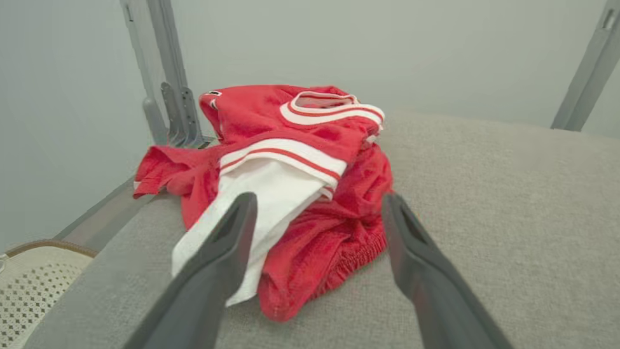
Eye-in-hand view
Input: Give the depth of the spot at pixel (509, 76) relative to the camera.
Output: about 68.6 centimetres
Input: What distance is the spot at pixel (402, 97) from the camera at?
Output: about 75.5 centimetres
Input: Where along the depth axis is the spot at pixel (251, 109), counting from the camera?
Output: about 25.8 centimetres
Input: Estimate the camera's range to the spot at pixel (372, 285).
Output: about 21.6 centimetres
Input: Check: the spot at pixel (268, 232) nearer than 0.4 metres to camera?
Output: yes
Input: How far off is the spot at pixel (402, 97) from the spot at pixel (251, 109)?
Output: about 58.0 centimetres
